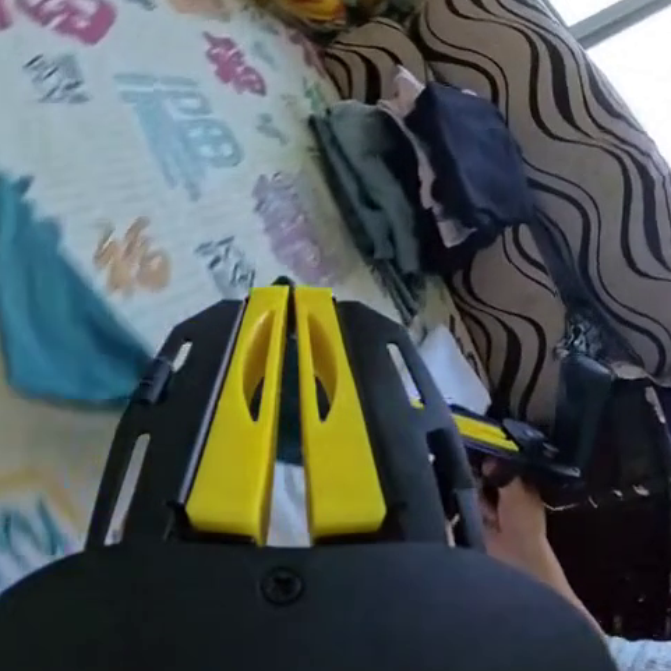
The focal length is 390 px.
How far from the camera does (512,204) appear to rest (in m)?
0.72

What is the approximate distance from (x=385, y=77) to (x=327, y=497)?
1088 millimetres

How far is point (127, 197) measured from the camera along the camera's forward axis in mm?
352

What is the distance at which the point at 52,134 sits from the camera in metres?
0.29

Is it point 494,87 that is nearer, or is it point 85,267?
point 85,267

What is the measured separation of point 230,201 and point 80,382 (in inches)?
12.22

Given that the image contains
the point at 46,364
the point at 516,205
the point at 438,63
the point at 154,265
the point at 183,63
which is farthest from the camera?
the point at 438,63

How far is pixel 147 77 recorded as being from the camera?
411 millimetres

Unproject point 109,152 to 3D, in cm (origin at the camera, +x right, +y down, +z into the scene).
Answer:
(-24.1, -19.1, 34.3)

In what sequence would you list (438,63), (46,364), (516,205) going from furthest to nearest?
(438,63) → (516,205) → (46,364)

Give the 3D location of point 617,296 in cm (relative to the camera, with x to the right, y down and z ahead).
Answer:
(75.6, -7.7, 90.2)

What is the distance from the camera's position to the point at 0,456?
0.692 feet

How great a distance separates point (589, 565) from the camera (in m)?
0.73

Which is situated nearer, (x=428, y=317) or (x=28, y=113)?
(x=28, y=113)

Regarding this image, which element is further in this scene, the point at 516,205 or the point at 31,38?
the point at 516,205

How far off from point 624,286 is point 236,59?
1068 millimetres

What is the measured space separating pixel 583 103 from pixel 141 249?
42.67 inches

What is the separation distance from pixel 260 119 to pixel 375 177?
246 mm

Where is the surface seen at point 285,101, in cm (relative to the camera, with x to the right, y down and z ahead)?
(-9.5, -47.1, 69.6)

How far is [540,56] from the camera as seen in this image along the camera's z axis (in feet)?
2.59

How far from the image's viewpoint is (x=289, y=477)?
413mm

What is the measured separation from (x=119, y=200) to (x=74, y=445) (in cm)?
24.2

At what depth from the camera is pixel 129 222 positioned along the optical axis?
347 mm
